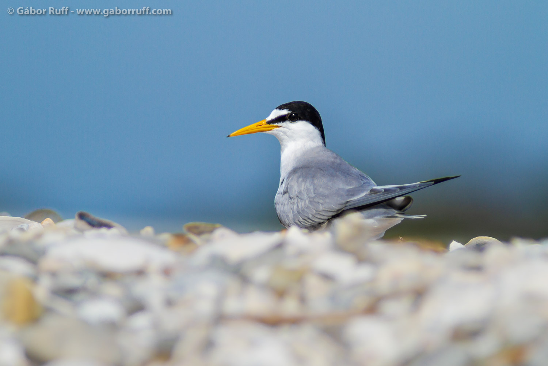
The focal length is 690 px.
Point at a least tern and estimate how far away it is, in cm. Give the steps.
Location: (325, 176)
Edge pixels: (248, 126), (398, 223)
Size in the image = sqrt((398 - 248)**2 + (223 - 126)**2) = 179 px
Real size ~ 11.7 cm
Depth = focal length * real size / size in the image = 690 * 11.7 / 179 = 45.1 cm
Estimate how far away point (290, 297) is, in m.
0.274
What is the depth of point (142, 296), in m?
0.275
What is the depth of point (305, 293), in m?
0.275
